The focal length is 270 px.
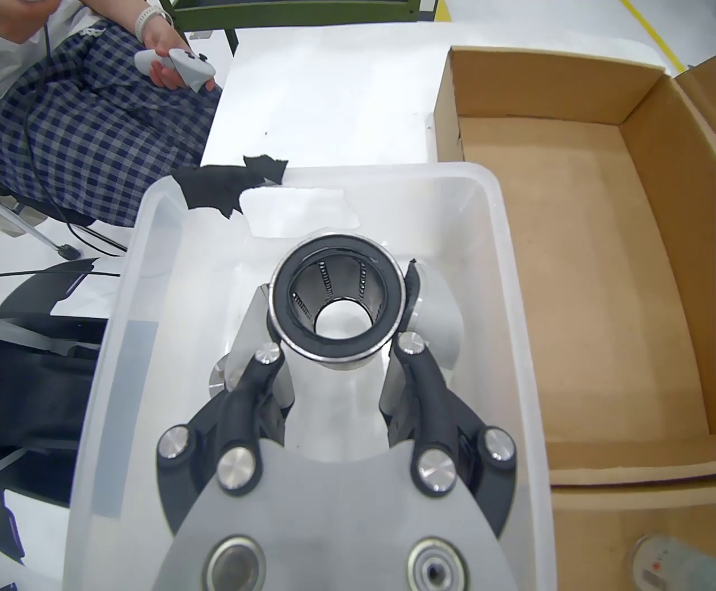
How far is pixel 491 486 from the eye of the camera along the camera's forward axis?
0.06m

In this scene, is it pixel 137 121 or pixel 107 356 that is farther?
pixel 137 121

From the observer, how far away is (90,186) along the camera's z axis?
15.82 inches

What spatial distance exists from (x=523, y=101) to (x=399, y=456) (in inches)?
13.40

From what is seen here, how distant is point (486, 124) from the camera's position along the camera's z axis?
271mm

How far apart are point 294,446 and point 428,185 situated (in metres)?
0.20

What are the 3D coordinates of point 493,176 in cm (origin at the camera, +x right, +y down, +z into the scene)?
(7.6, -5.8, 13.6)

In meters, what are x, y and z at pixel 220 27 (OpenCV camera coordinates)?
(-0.341, -0.699, 0.671)

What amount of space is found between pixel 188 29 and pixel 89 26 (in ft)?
1.24

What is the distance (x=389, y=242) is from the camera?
20.9 cm

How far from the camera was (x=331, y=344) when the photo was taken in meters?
0.10

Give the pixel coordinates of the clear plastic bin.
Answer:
(504, 234)

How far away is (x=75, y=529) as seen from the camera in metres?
0.10

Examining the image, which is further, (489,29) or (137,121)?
(137,121)

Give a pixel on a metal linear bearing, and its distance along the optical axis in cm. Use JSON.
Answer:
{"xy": [335, 352], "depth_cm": 9.7}

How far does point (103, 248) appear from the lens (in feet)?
1.97

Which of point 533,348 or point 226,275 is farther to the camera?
point 226,275

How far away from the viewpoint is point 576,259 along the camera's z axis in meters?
0.22

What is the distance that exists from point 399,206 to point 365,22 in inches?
31.56
